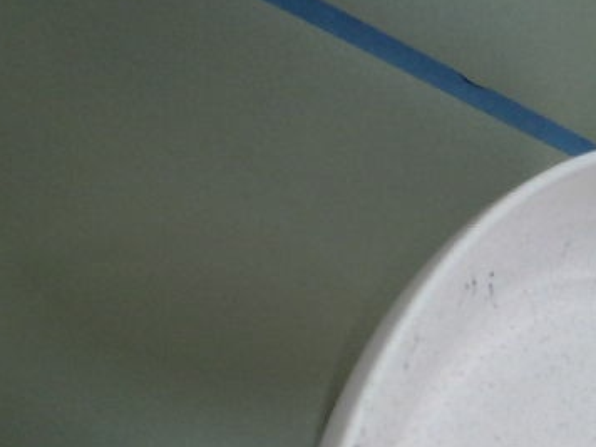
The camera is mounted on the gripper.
The surface at x=62, y=153 to the surface at x=345, y=424, how far?
0.167 m
Which has the larger depth value, the surface at x=121, y=404 or the surface at x=441, y=310?
the surface at x=121, y=404
Tell me whether the surface at x=486, y=330 is closer to the camera than the surface at x=439, y=223.
yes
Relative to the surface at x=345, y=424, how far back does the surface at x=62, y=153 sit?
0.120 m
Can you estimate how far the surface at x=486, y=330 is from the surface at x=439, y=223?
0.144 m
the camera and the surface at x=489, y=245 more than 0.09 m apart?
yes
